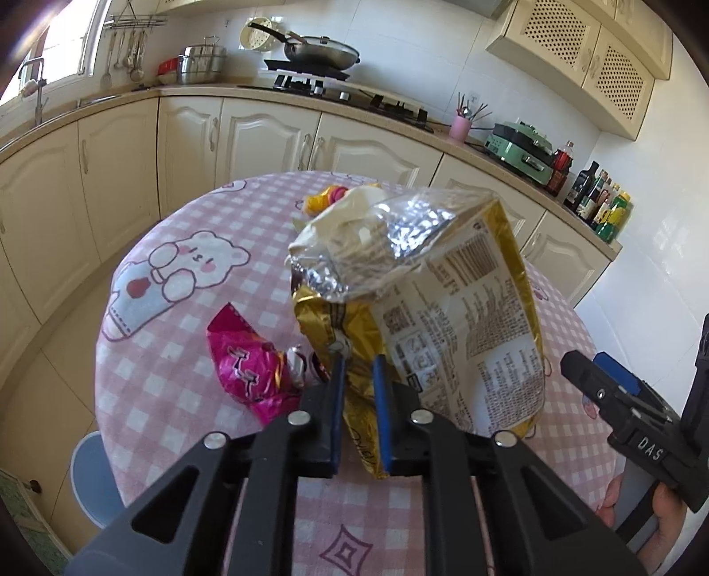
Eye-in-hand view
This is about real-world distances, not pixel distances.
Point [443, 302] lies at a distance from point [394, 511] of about 11 cm.
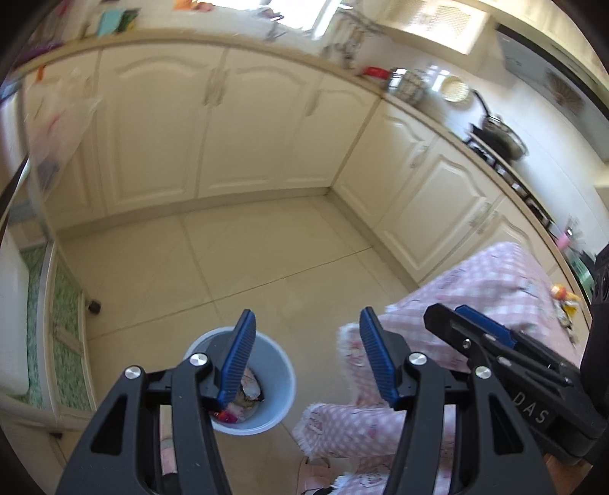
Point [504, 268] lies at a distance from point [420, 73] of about 155 cm.
